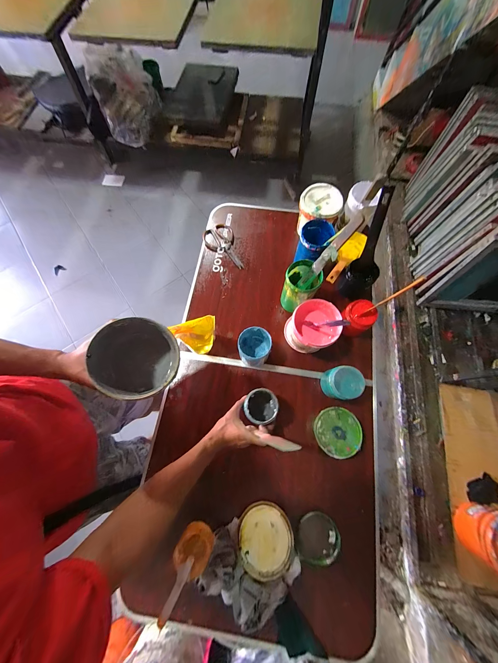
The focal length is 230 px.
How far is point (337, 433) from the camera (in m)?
0.55
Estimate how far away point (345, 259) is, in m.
0.67
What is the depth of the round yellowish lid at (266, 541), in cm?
52.4
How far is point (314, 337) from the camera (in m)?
0.58
